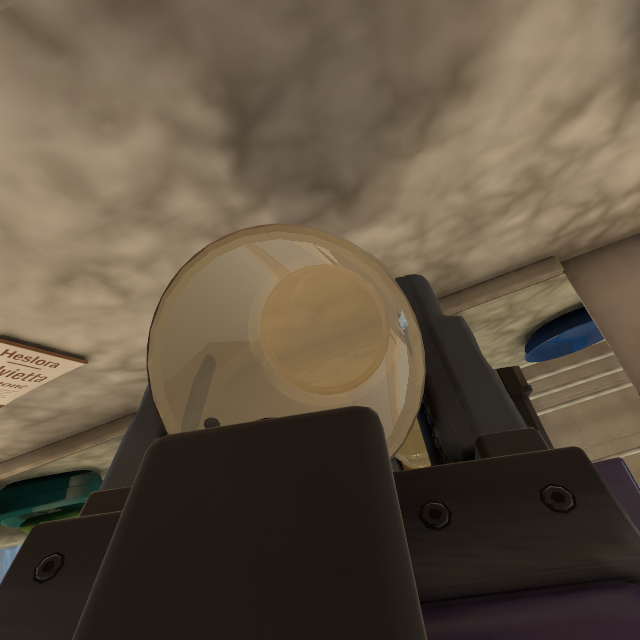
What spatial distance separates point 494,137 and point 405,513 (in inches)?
8.98

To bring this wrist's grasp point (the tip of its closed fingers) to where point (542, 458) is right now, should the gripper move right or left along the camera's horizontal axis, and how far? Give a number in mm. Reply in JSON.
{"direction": "right", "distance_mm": 38}

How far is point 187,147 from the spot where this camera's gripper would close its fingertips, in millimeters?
101

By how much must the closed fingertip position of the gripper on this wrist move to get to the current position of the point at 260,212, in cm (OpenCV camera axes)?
(-3.0, -6.1, 8.0)

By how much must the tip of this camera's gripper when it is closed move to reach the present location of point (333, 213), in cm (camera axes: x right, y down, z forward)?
(1.1, -6.5, 9.7)

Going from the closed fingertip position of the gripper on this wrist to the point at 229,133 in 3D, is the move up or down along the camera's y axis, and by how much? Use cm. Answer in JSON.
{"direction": "up", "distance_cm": 8.4}

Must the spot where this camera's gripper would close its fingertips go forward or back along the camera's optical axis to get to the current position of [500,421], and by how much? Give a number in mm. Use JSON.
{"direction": "back", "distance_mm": 70}

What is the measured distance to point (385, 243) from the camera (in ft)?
0.977

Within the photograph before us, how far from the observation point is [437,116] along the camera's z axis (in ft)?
0.694

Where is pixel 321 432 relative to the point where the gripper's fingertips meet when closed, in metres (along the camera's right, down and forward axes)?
(0.003, 0.012, -0.106)

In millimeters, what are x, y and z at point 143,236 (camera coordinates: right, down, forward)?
(-94, -45, 231)

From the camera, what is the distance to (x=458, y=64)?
0.621 ft

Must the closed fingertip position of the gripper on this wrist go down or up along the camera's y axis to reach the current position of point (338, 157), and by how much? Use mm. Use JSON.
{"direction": "up", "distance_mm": 84}

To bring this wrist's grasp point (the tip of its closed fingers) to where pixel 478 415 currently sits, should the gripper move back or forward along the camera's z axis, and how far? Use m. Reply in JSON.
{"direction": "back", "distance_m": 0.068}

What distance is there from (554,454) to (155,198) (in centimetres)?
20.0

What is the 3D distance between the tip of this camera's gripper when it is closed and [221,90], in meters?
0.101

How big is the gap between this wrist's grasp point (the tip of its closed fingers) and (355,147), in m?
0.107

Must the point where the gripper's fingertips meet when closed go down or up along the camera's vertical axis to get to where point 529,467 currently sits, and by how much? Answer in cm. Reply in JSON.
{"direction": "down", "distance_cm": 2.1}

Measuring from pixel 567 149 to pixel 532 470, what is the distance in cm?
25.8

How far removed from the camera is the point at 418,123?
8.36 inches
